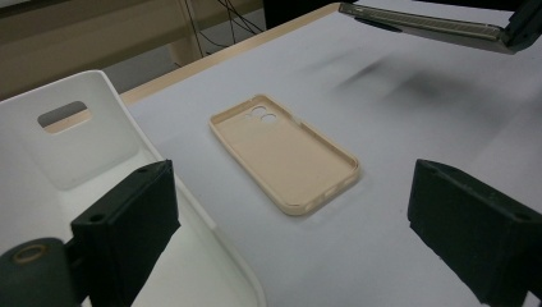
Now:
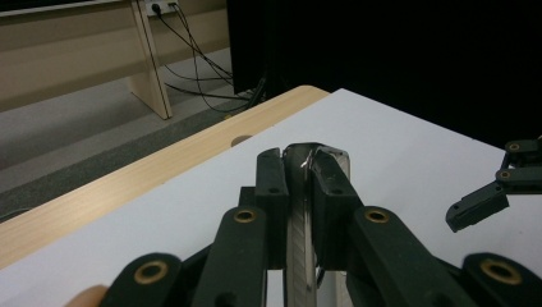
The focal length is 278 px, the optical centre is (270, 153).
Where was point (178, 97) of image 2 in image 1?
hidden
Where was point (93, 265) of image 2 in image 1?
[175, 104]
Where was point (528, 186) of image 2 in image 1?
moved
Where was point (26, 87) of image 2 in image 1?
[91, 56]
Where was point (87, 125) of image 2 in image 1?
hidden
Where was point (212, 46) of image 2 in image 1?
[248, 6]
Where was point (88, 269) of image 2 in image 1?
[172, 106]
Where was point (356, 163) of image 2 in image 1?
[380, 38]
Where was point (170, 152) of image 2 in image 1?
[220, 55]
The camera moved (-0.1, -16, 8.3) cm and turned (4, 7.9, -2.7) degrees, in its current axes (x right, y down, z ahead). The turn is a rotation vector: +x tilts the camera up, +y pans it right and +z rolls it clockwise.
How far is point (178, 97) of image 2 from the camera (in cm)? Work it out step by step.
In image 1: hidden, so can't triangulate
Depth ≈ 197.3 cm
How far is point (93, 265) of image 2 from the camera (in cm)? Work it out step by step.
In image 1: (175, 104)
Lens distortion: small
Without the rotation = (175, 104) rotated by (-4, -7.9, 2.7) degrees = (133, 116)
Shift in y = 116 − 265 = -149 px
Pixels from centre = 116 − 153 = -37 px
Depth = (focal length × move down − pixels from centre × move ahead) / shift = (278 × (-16) − (-37) × 8.3) / (-149) = (-4448 − (-307.1)) / (-149) = -4140.9 / (-149) = 27.8 cm
